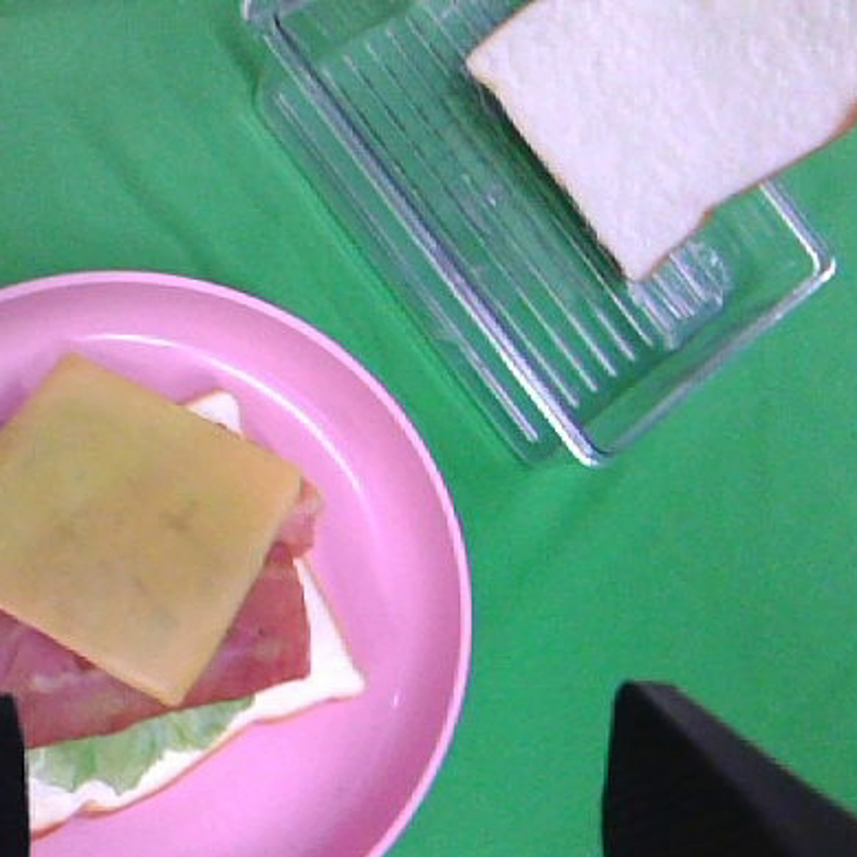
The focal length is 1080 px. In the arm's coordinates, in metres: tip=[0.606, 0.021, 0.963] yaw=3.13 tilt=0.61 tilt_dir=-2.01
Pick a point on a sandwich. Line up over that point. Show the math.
Sandwich: at (104, 567)
Spot straight below the gripper: (96, 714)
Error right in the picture: about 0.001 m
Error up in the picture: about 0.041 m
Picture right, in the arm's axes = (cos(yaw), sin(yaw)) = (cos(3.13), sin(3.13)) = (-1.000, 0.012)
Picture up, in the arm's axes = (-sin(yaw), cos(yaw)) = (-0.012, -1.000)
Move = error right * picture right + error up * picture up = 0.001 * (-1.000, 0.012) + 0.041 * (-0.012, -1.000) = (-0.001, -0.041) m
Goal = tip + move = (0.606, 0.021) + (-0.001, -0.041) = (0.605, -0.020) m
Distance to move = sqrt((-0.001)^2 + (-0.041)^2) = 0.041 m
Lined up before the move (within 0.02 m)? 0.041 >= 0.02, so no
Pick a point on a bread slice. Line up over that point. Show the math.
Bread slice: at (657, 109)
Spot straight below the gripper: (96, 714)
Error right in the picture: about 0.185 m
Error up in the picture: about 0.213 m
Picture right, in the arm's axes = (cos(yaw), sin(yaw)) = (cos(3.13), sin(3.13)) = (-1.000, 0.012)
Picture up, in the arm's axes = (-sin(yaw), cos(yaw)) = (-0.012, -1.000)
Move = error right * picture right + error up * picture up = 0.185 * (-1.000, 0.012) + 0.213 * (-0.012, -1.000) = (-0.188, -0.211) m
Goal = tip + move = (0.606, 0.021) + (-0.188, -0.211) = (0.418, -0.190) m
Distance to move = sqrt((-0.188)^2 + (-0.211)^2) = 0.283 m
Lined up before the move (within 0.02 m)? 0.283 >= 0.02, so no
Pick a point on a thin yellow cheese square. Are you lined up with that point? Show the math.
Thin yellow cheese square: at (113, 518)
Spot straight below the gripper: (96, 714)
Error right in the picture: about 0.002 m
Error up in the picture: about 0.056 m
Picture right, in the arm's axes = (cos(yaw), sin(yaw)) = (cos(3.13), sin(3.13)) = (-1.000, 0.012)
Picture up, in the arm's axes = (-sin(yaw), cos(yaw)) = (-0.012, -1.000)
Move = error right * picture right + error up * picture up = 0.002 * (-1.000, 0.012) + 0.056 * (-0.012, -1.000) = (-0.003, -0.056) m
Goal = tip + move = (0.606, 0.021) + (-0.003, -0.056) = (0.603, -0.035) m
Distance to move = sqrt((-0.003)^2 + (-0.056)^2) = 0.056 m
Lined up (within 0.02 m)? 0.056 >= 0.02, so no
